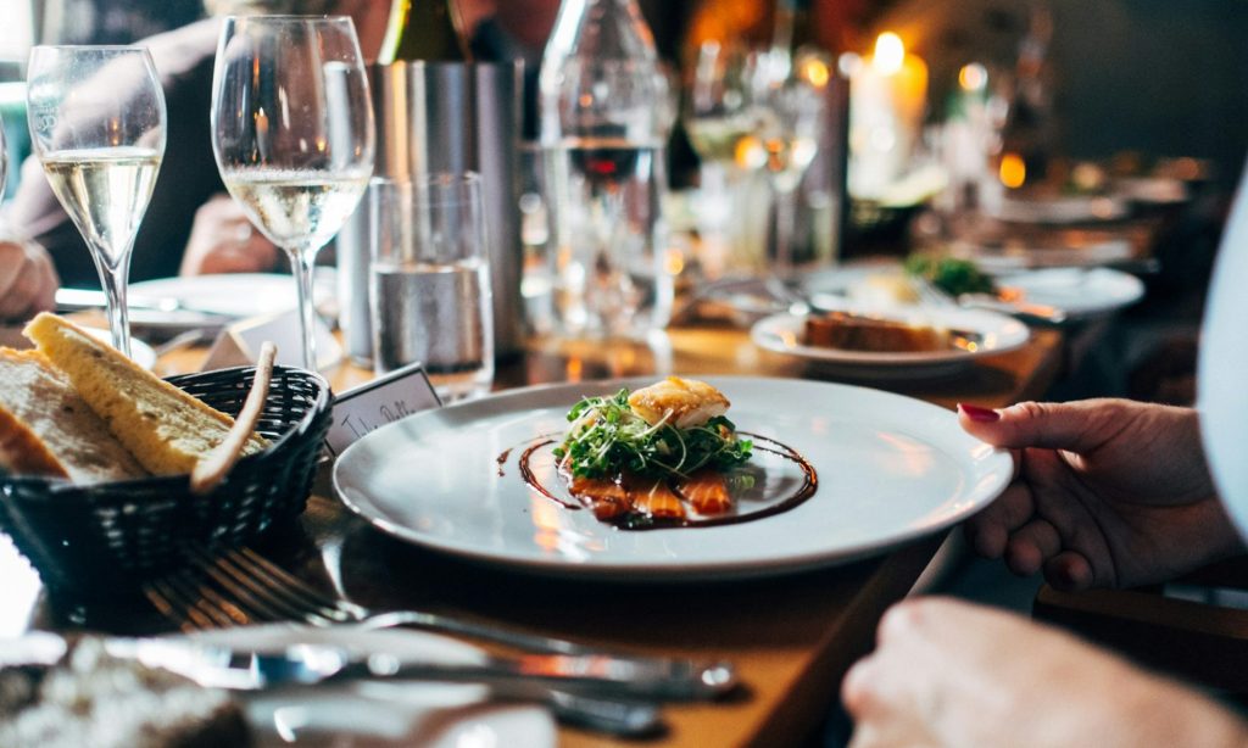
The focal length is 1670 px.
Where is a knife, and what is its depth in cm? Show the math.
Location: (434, 670)
Edges: (115, 645), (734, 680)
Apparent size = √((734 − 115)² + (680 − 645)²) = 620 px
Physical size ≈ 21.4 cm
Depth = focal length × physical size / apparent size = 1670 × 21.4 / 620 = 57.6 cm
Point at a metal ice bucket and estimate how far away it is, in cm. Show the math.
Location: (445, 144)
Edges: (367, 361), (460, 63)
Apparent size = √((460 − 367)² + (361 − 63)²) = 312 px
Physical size ≈ 19.7 cm
Depth = focal length × physical size / apparent size = 1670 × 19.7 / 312 = 105.4 cm
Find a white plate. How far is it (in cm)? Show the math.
Location: (533, 531)
Edges: (339, 491), (1007, 476)
Apparent size = √((1007 − 339)² + (491 − 476)²) = 668 px
Physical size ≈ 29.9 cm
Depth = focal length × physical size / apparent size = 1670 × 29.9 / 668 = 74.8 cm
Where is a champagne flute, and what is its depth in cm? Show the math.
Location: (293, 134)
Edges: (282, 16), (315, 368)
Apparent size = √((315 − 282)² + (368 − 16)²) = 354 px
Physical size ≈ 17.7 cm
Depth = focal length × physical size / apparent size = 1670 × 17.7 / 354 = 83.5 cm
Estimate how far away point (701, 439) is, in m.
0.78
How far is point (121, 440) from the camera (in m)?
0.70
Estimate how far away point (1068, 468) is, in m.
0.90
